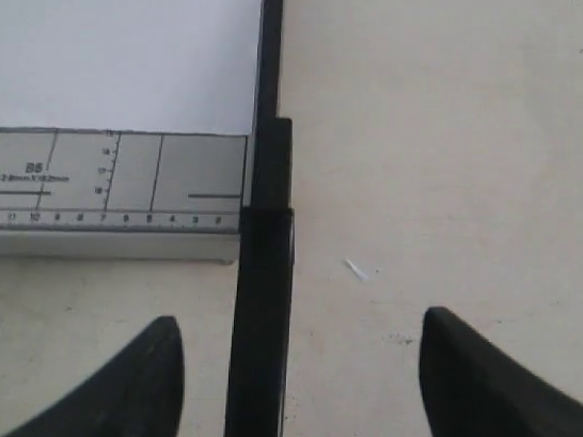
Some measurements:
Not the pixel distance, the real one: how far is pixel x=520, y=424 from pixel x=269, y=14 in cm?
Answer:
23.0
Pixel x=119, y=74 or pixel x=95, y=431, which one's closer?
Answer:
pixel x=95, y=431
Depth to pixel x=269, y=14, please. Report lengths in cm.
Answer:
25.8
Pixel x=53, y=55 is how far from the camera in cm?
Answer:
27.0
